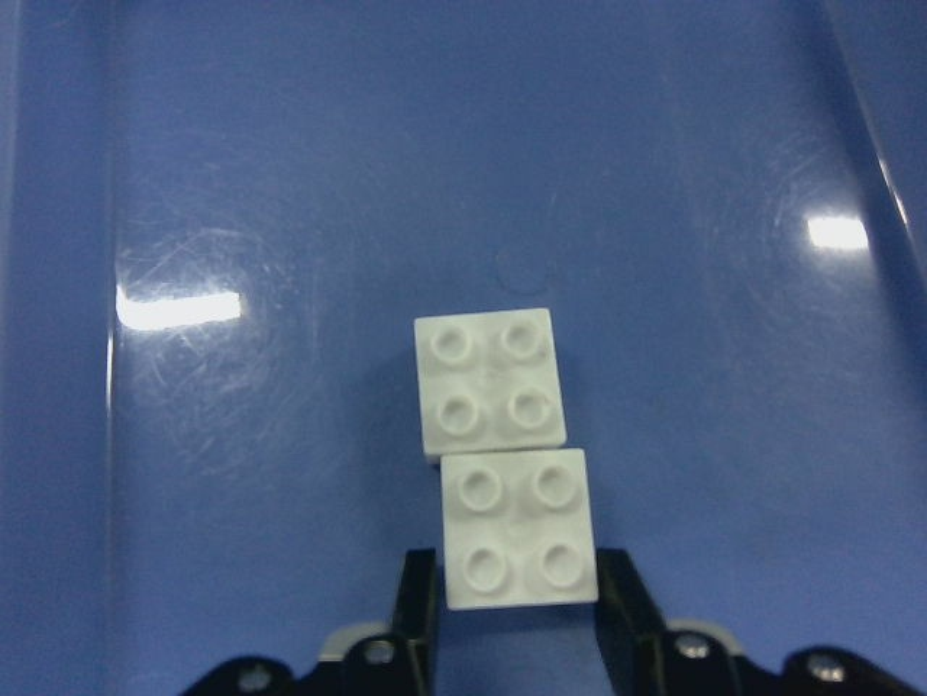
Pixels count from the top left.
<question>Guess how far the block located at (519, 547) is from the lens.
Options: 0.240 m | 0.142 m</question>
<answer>0.142 m</answer>
